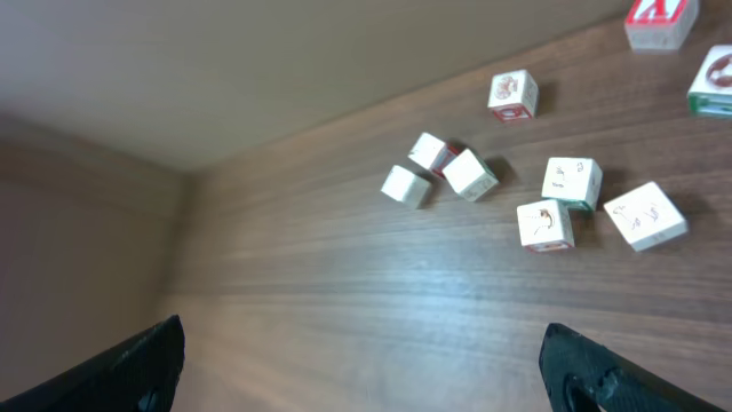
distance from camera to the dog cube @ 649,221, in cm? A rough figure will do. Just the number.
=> 22
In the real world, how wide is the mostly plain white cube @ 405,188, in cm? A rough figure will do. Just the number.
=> 3
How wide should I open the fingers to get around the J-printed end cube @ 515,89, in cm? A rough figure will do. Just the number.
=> 4
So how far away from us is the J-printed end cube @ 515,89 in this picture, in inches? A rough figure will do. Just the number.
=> 12
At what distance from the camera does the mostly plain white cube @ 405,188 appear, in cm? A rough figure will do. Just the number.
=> 36
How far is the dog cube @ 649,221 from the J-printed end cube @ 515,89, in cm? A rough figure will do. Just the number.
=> 14
